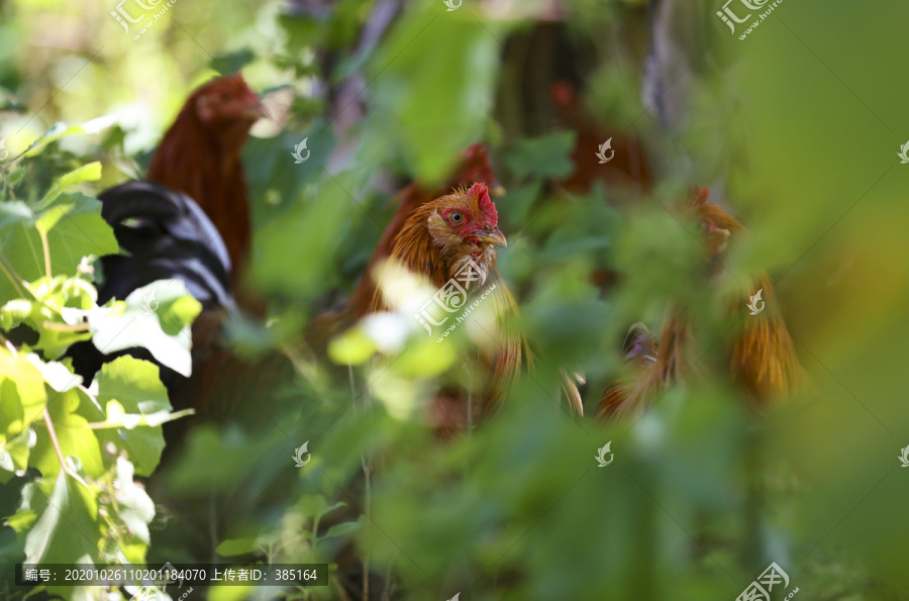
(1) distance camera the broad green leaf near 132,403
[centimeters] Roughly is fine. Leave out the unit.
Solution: 43
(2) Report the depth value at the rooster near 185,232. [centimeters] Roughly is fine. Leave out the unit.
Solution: 74
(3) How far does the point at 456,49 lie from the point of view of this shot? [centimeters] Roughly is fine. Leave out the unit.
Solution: 20
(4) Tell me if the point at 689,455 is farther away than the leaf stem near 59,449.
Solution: Nope
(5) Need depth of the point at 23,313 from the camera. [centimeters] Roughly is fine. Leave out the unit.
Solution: 44
